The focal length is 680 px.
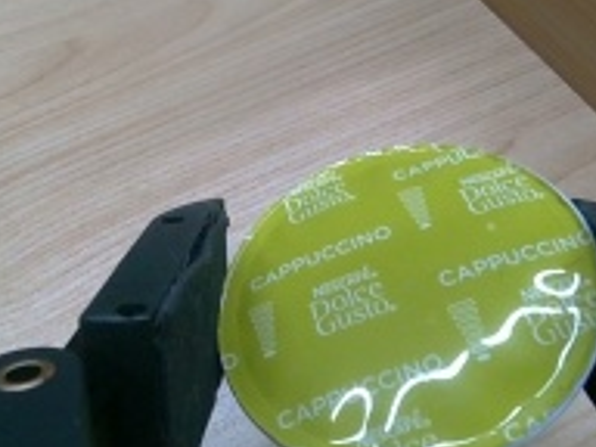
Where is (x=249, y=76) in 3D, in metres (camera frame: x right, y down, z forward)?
(-0.014, -0.043, 0.196)

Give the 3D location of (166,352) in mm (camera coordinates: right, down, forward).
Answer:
(-14, 13, 70)

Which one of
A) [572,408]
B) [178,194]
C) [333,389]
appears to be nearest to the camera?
[333,389]

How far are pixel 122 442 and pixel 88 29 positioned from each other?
0.166 metres

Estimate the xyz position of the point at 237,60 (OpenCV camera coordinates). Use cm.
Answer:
(-1.8, -4.8, 20.0)

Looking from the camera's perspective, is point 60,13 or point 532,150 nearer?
point 532,150

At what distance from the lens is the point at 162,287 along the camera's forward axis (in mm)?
75

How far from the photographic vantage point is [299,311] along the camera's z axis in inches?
3.17

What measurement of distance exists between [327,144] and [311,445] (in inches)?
4.69

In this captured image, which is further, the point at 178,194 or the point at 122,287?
the point at 178,194

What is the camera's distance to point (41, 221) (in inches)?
6.72

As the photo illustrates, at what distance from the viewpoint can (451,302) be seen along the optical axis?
0.076 meters

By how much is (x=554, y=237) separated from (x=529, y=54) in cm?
13.7

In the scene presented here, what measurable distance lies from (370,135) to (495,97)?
0.039 meters

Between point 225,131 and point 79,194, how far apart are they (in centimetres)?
4.1

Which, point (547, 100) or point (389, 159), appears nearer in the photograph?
point (389, 159)

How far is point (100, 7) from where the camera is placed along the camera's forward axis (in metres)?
0.215

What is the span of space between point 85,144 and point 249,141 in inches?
1.74

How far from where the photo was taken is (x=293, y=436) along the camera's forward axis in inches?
2.85

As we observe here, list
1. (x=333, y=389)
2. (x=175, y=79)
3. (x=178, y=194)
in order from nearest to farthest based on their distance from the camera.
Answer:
1. (x=333, y=389)
2. (x=178, y=194)
3. (x=175, y=79)

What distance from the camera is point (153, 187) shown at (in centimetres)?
17.5

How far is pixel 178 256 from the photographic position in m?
0.081

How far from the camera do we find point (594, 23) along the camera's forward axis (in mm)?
171
